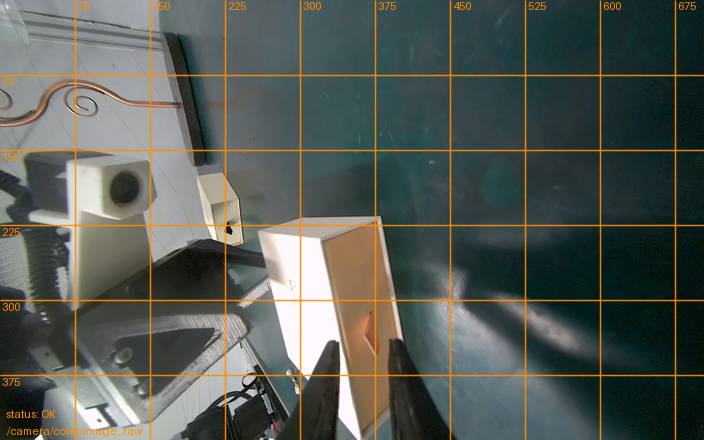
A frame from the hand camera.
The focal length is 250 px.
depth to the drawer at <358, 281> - 4 inches.
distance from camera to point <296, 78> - 6 inches.
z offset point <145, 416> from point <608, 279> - 3 inches.
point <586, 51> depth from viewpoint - 2 inches.
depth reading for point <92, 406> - 6 inches.
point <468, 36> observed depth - 3 inches.
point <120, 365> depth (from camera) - 5 inches.
